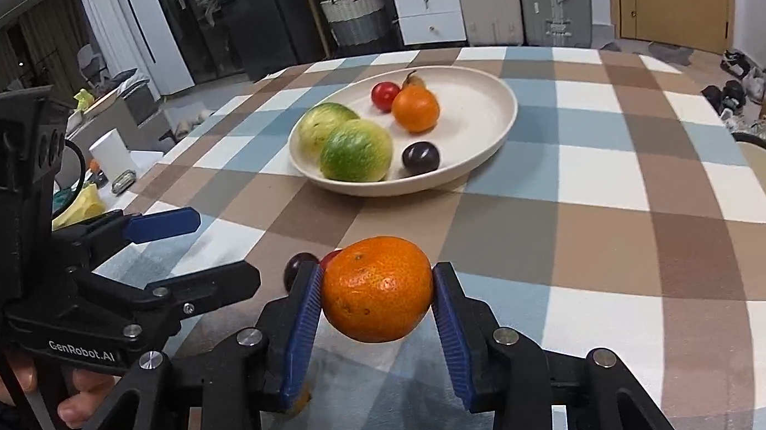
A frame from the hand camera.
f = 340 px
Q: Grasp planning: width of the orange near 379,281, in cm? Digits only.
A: 3.7
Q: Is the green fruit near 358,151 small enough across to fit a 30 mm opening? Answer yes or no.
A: No.
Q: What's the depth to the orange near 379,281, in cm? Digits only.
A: 10.4
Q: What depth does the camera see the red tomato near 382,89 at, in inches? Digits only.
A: 12.6
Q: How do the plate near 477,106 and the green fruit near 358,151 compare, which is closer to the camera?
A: green fruit
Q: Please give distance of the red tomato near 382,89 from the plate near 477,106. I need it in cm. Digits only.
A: 9.3
